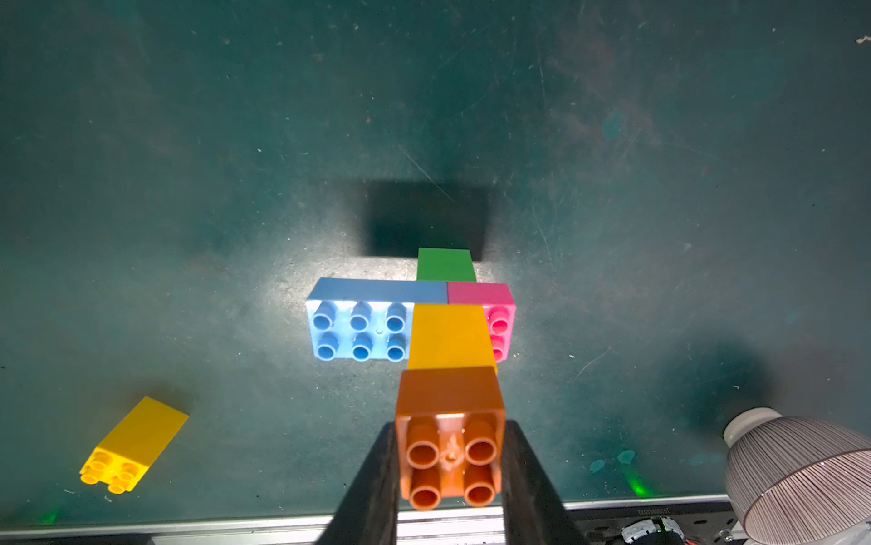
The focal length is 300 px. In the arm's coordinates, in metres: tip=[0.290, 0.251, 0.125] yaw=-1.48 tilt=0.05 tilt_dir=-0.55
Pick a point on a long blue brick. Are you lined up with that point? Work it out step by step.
Long blue brick: pixel (361, 313)
Where the gripper would land: (442, 442)
Gap right in the image ≈ -0.035 m
Gap up in the image ≈ 0.013 m
Image right, in the arm's axes = (cos(yaw), sin(yaw)) = (cos(-1.48), sin(-1.48)) = (0.091, -0.996)
Image up, in the arm's axes = (-sin(yaw), cos(yaw)) = (0.996, 0.091)
Move = gap right × image right + gap up × image up = -0.035 × (0.091, -0.996) + 0.013 × (0.996, 0.091) = (0.010, 0.036) m
Target = tip + move = (0.290, 0.251) + (0.010, 0.036) = (0.300, 0.287) m
Length of the move = √(0.010² + 0.036²) = 0.037 m
Lined up (within 0.02 m)? 0.037 ≥ 0.02, so no
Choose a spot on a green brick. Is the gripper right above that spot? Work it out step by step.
Green brick: pixel (442, 265)
Where the gripper would land: (442, 442)
Gap right in the image ≈ 0.003 m
Gap up in the image ≈ 0.019 m
Image right, in the arm's axes = (cos(yaw), sin(yaw)) = (cos(-1.48), sin(-1.48)) = (0.091, -0.996)
Image up, in the arm's axes = (-sin(yaw), cos(yaw)) = (0.996, 0.091)
Move = gap right × image right + gap up × image up = 0.003 × (0.091, -0.996) + 0.019 × (0.996, 0.091) = (0.019, -0.001) m
Target = tip + move = (0.290, 0.251) + (0.019, -0.001) = (0.309, 0.250) m
Length of the move = √(0.019² + (-0.001)²) = 0.019 m
Lined up (within 0.02 m)? 0.019 < 0.02, so yes
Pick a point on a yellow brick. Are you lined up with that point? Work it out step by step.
Yellow brick: pixel (131, 447)
Where the gripper would land: (442, 442)
Gap right in the image ≈ -0.211 m
Gap up in the image ≈ -0.106 m
Image right, in the arm's axes = (cos(yaw), sin(yaw)) = (cos(-1.48), sin(-1.48)) = (0.091, -0.996)
Image up, in the arm's axes = (-sin(yaw), cos(yaw)) = (0.996, 0.091)
Move = gap right × image right + gap up × image up = -0.211 × (0.091, -0.996) + (-0.106) × (0.996, 0.091) = (-0.125, 0.201) m
Target = tip + move = (0.290, 0.251) + (-0.125, 0.201) = (0.165, 0.452) m
Length of the move = √((-0.125)² + 0.201²) = 0.237 m
Lined up (within 0.02 m)? 0.237 ≥ 0.02, so no
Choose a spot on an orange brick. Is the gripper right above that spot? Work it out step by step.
Orange brick: pixel (449, 403)
Where the gripper would land: (442, 442)
Gap right in the image ≈ 0.001 m
Gap up in the image ≈ 0.016 m
Image right, in the arm's axes = (cos(yaw), sin(yaw)) = (cos(-1.48), sin(-1.48)) = (0.091, -0.996)
Image up, in the arm's axes = (-sin(yaw), cos(yaw)) = (0.996, 0.091)
Move = gap right × image right + gap up × image up = 0.001 × (0.091, -0.996) + 0.016 × (0.996, 0.091) = (0.016, 0.000) m
Target = tip + move = (0.290, 0.251) + (0.016, 0.000) = (0.306, 0.251) m
Length of the move = √(0.016² + 0.000²) = 0.016 m
Lined up (within 0.02 m)? 0.016 < 0.02, so yes
